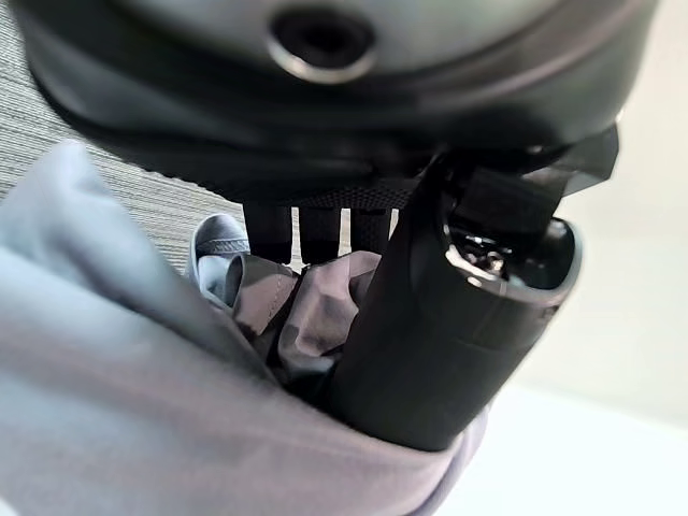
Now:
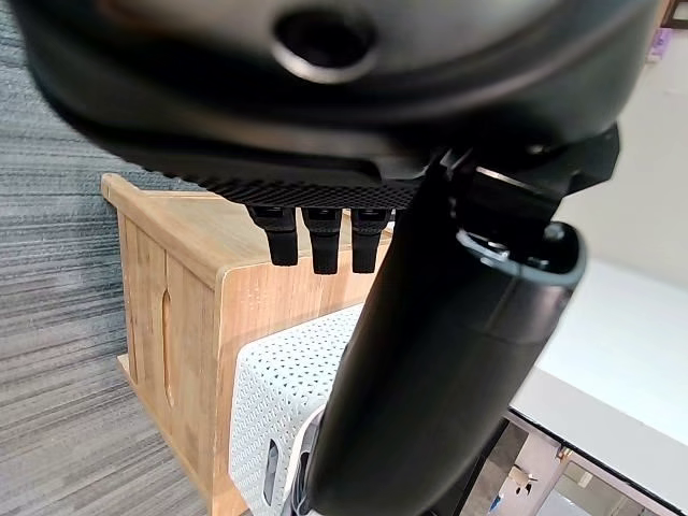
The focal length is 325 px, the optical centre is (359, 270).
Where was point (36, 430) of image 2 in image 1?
out of view
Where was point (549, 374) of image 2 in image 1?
out of view
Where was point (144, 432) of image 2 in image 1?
out of view
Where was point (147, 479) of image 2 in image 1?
out of view
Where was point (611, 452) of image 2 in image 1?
out of view
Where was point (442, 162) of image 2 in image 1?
on the gripper
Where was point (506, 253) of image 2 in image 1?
on the gripper
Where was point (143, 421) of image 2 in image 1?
out of view
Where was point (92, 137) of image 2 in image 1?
on the gripper
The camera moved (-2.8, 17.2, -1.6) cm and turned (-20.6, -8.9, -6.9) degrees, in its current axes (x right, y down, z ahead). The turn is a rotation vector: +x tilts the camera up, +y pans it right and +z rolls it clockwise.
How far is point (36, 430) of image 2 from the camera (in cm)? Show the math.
In image 1: out of view, so can't triangulate
Depth ≈ 66.3 cm
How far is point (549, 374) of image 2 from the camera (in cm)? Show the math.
In image 1: out of view, so can't triangulate
Depth ≈ 53.0 cm
